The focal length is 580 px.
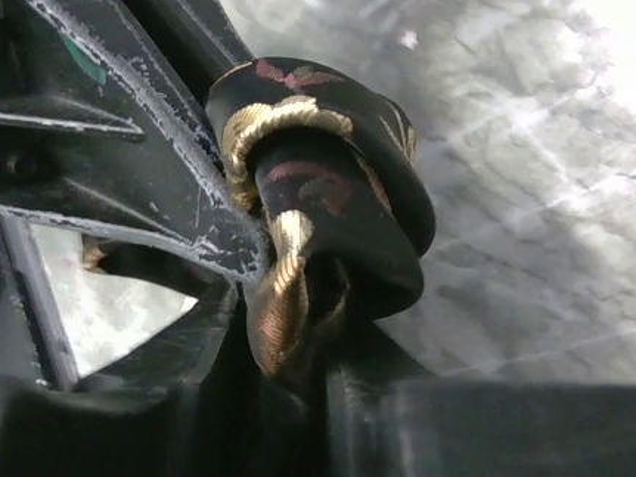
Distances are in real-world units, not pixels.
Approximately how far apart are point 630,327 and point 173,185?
4.26 inches

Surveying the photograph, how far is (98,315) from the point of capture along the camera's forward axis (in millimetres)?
310

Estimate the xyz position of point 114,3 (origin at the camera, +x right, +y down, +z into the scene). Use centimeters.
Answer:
(-3.7, -4.2, 10.1)

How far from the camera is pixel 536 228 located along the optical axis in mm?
152

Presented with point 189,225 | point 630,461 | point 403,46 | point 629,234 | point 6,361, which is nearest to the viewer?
point 630,461

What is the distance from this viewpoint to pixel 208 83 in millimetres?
106

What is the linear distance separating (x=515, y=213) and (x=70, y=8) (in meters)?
0.117

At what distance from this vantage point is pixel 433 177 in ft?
0.566

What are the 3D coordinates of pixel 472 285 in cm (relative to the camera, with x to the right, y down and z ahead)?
(4.3, 1.3, 16.4)

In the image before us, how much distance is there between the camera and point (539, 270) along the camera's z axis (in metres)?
0.151

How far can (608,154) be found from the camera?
0.140m

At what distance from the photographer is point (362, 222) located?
0.281ft

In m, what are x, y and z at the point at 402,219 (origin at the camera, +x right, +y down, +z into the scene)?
(0.015, -0.003, 0.103)

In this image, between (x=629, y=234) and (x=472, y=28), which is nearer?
(x=629, y=234)

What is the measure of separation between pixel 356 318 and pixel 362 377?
0.96 inches

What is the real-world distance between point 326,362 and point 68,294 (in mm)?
286

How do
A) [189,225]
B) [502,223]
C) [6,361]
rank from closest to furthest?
[189,225] < [502,223] < [6,361]

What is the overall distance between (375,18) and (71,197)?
11.4 cm

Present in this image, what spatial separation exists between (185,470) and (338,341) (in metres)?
0.032

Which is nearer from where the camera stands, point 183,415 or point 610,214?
point 183,415

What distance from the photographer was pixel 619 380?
0.455 feet

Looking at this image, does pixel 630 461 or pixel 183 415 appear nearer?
pixel 630 461

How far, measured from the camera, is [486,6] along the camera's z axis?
0.528 feet
